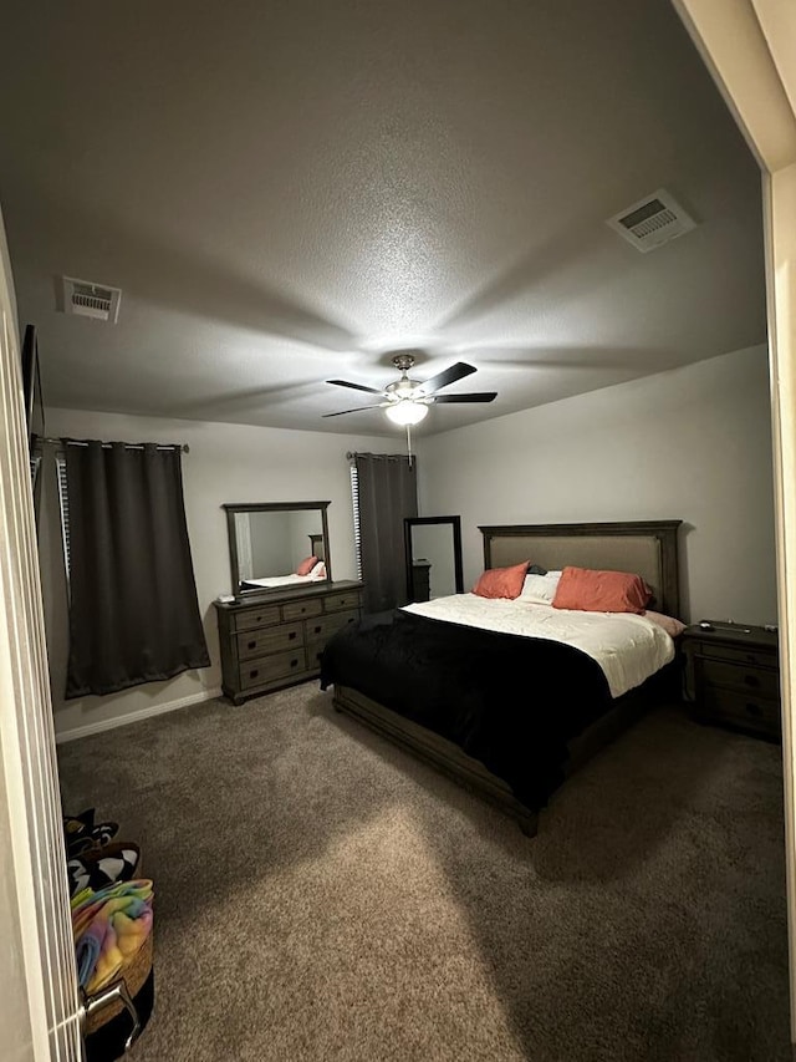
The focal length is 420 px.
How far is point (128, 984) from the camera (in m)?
1.25
